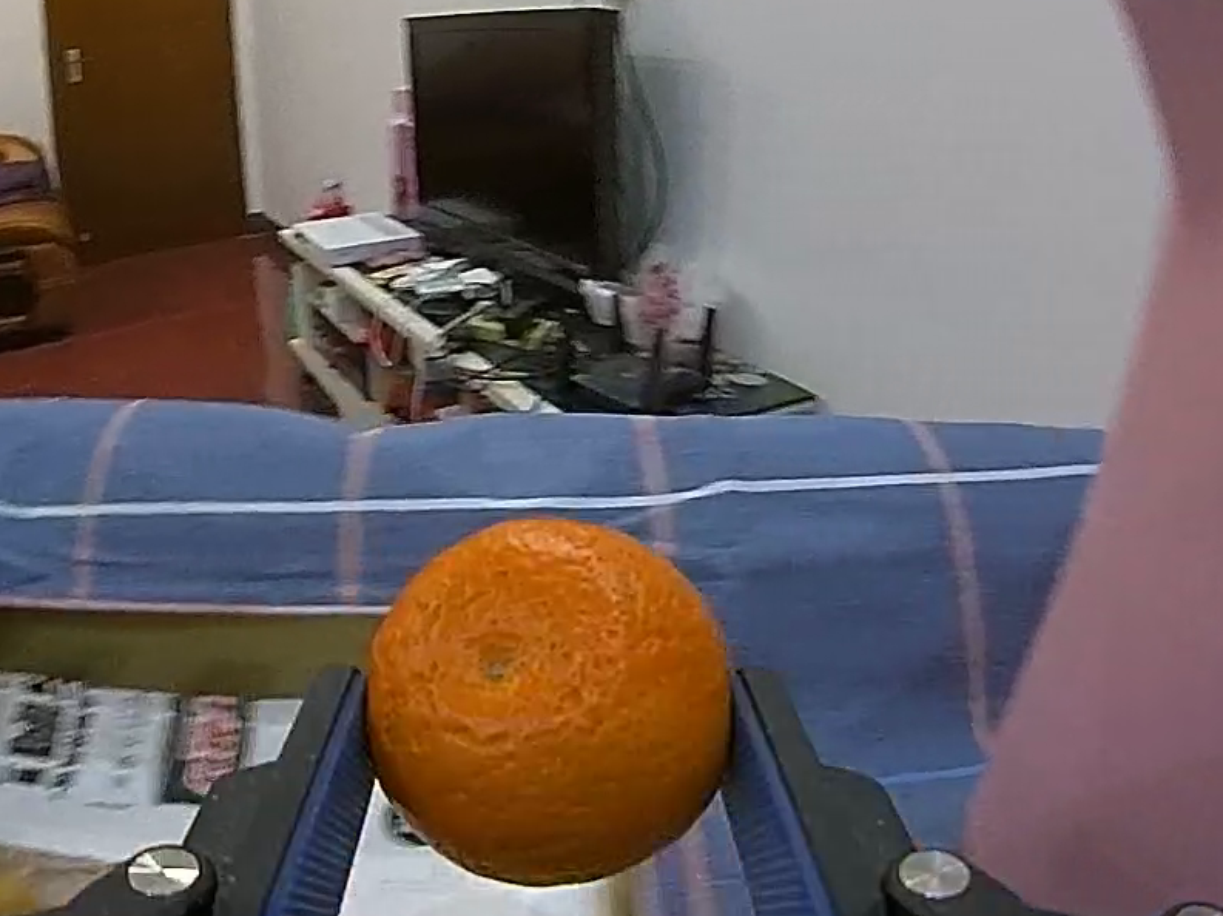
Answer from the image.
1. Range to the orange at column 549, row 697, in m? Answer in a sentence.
In camera coordinates, the orange at column 549, row 697 has a depth of 0.100 m.
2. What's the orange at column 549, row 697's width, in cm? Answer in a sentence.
Side to side, the width of the orange at column 549, row 697 is about 4.3 cm.
